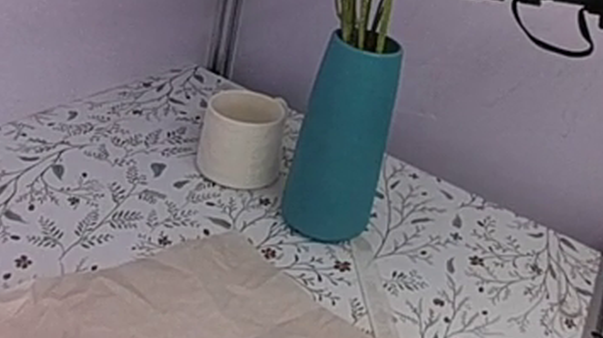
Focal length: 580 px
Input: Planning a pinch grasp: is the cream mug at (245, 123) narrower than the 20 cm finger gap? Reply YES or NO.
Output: YES
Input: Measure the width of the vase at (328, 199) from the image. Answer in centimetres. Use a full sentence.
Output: The real-world width of the vase at (328, 199) is close to 8.6 cm.
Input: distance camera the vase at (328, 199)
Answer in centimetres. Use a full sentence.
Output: The distance between the lens and the vase at (328, 199) is 57.9 cm.
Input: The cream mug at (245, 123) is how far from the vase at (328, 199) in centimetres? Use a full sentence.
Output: Between the vase at (328, 199) and the cream mug at (245, 123), the distance is 12.7 cm.
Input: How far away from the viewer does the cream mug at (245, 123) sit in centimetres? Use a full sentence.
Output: Looking through the camera, the cream mug at (245, 123) is about 61.5 cm away.
